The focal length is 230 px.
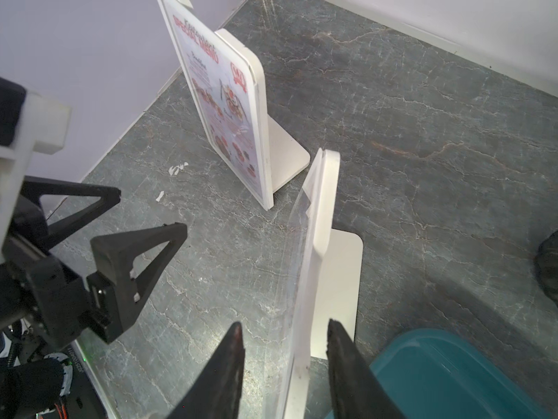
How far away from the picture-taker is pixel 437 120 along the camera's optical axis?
34.0 centimetres

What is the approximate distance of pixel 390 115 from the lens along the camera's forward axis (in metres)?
0.359

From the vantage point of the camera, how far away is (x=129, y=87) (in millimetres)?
464

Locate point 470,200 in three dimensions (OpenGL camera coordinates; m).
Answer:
(0.254, 0.012, -0.304)

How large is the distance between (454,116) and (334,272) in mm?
277

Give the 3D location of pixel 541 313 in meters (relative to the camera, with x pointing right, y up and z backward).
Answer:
(0.295, -0.109, -0.259)

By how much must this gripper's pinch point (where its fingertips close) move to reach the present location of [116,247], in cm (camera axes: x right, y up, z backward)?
(-10.3, 2.7, -5.2)

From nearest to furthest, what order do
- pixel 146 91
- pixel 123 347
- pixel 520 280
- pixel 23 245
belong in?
pixel 23 245
pixel 520 280
pixel 123 347
pixel 146 91

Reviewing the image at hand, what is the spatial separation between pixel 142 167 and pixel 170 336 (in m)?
0.279

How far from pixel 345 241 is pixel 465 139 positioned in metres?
0.217

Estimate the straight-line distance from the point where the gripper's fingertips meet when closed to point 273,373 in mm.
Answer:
253

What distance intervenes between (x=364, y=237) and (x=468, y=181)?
156 mm

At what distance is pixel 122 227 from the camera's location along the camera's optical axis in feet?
1.365

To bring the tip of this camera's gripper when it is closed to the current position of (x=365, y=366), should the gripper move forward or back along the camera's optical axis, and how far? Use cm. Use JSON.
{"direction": "back", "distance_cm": 2.3}

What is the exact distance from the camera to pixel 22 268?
132 millimetres

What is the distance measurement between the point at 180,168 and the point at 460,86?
0.470 m

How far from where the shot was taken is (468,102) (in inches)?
13.27

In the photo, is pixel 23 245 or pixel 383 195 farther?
pixel 383 195

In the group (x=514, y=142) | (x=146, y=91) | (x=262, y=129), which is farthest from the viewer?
(x=146, y=91)

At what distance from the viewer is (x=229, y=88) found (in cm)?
21.3

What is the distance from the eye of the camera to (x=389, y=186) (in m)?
0.331

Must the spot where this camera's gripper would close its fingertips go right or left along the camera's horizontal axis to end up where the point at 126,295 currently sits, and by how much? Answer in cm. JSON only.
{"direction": "left", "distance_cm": 10.1}

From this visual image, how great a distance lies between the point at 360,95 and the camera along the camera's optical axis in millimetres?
379

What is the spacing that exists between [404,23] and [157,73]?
1.581 feet

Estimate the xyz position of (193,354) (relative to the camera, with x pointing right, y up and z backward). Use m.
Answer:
(-0.119, -0.187, -0.333)

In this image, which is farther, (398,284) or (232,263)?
(232,263)

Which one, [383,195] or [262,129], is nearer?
[262,129]
